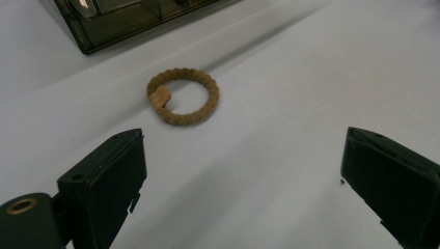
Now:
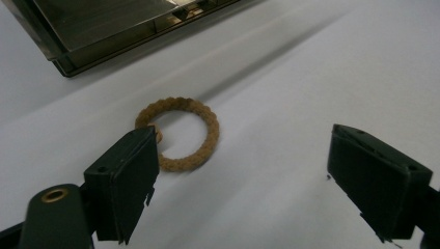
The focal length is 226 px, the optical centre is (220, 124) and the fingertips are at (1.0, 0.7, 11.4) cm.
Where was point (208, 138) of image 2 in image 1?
[209, 99]
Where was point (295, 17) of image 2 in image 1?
[282, 7]
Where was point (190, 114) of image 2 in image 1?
[193, 83]
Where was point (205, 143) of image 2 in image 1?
[208, 102]
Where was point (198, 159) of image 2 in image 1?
[202, 114]
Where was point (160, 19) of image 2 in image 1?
[165, 6]
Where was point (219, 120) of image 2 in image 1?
[219, 86]
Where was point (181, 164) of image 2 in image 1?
[187, 117]
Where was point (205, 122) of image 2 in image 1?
[207, 87]
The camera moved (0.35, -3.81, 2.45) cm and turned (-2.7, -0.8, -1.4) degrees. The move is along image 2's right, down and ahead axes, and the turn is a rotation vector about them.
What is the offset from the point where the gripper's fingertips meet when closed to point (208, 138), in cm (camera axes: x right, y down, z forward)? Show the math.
Same point in image 1: (209, 99)
Lens distortion: small
With the camera's turn undone = (209, 99) rotated by (2.7, 0.8, 1.4) degrees = (213, 88)
Disparity in y = 88 - 138 = -50 px
Pixels from centre = 88 - 124 = -36 px
Depth = (focal length * move down - pixels from centre * move ahead) / disparity = (226 * (-3.81) - (-36) * 2.45) / (-50) = (-861.06 - (-88.2)) / (-50) = -772.86 / (-50) = 15.5 cm
Right of the camera = (x - centre x) * depth / focal length = (208 - 220) * 15.5 / 226 = -0.8 cm
Down from the camera = (y - centre y) * depth / focal length = (138 - 124) * 15.5 / 226 = 1.0 cm
Offset = (right, down, depth) - fingertips = (-0.8, 1.0, 15.5) - (1.0, 0.7, 11.4) = (-1.8, 0.3, 4.1) cm
Between the fingers? no
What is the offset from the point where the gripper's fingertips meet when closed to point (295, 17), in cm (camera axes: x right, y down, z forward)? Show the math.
Same point in image 1: (282, 7)
Lens distortion: small
With the camera's turn undone = (282, 7) rotated by (2.7, 0.8, 1.4) degrees = (290, -6)
Disparity in y = -6 - 17 = -23 px
Pixels from centre = -6 - 124 = -130 px
Depth = (focal length * move down - pixels from centre * move ahead) / disparity = (226 * (-3.81) - (-130) * 2.45) / (-23) = (-861.06 - (-318.5)) / (-23) = -542.56 / (-23) = 23.6 cm
Right of the camera = (x - centre x) * depth / focal length = (295 - 220) * 23.6 / 226 = 7.8 cm
Down from the camera = (y - centre y) * depth / focal length = (17 - 124) * 23.6 / 226 = -11.2 cm
Offset = (right, down, depth) - fingertips = (7.8, -11.2, 23.6) - (1.0, 0.7, 11.4) = (6.8, -11.9, 12.2) cm
Between the fingers? no
